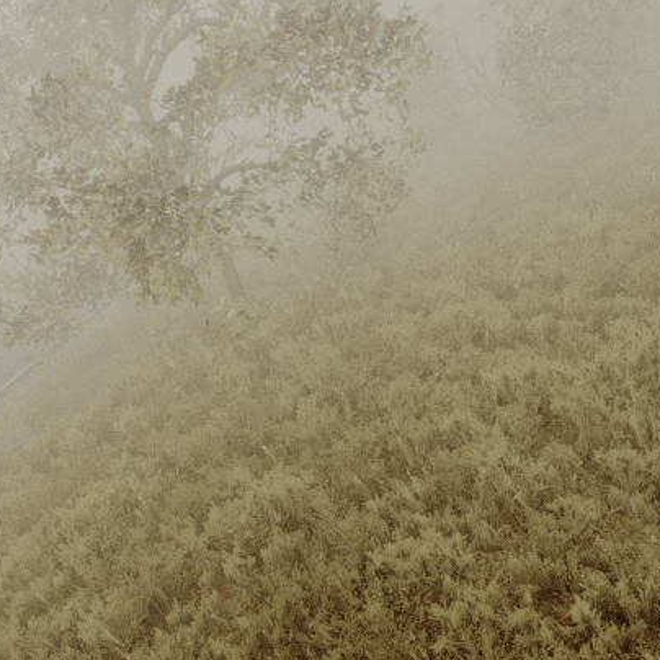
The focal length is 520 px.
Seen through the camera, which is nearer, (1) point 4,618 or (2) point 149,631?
(2) point 149,631

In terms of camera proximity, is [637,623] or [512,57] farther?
[512,57]

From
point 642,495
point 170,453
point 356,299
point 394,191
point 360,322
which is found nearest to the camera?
point 642,495

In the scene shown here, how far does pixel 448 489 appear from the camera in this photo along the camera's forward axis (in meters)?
5.30

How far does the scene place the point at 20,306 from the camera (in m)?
11.1

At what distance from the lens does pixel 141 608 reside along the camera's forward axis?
4.76 metres

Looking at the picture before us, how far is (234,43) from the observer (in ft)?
23.6

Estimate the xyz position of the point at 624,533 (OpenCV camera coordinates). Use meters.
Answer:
(2.33, 1.66, 4.50)

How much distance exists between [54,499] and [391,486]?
4700mm

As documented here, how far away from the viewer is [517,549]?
4612mm

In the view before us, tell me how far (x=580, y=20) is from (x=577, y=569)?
601 inches

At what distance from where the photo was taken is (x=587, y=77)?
47.7 ft

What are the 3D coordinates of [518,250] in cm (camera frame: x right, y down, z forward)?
(317, -134, 961)

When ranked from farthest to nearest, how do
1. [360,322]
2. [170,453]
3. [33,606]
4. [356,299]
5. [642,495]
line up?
[356,299], [360,322], [170,453], [33,606], [642,495]

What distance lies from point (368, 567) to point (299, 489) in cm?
146

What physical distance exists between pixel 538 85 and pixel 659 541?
12.8 meters

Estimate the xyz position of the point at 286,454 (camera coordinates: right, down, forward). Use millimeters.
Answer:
(-598, 1631, 6689)

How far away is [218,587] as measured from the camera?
5.08 m

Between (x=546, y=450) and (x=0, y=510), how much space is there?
6.69 m

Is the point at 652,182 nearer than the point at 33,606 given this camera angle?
No

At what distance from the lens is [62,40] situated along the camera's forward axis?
33.3 feet

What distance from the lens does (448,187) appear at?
1519cm

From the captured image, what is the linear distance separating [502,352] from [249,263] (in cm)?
956
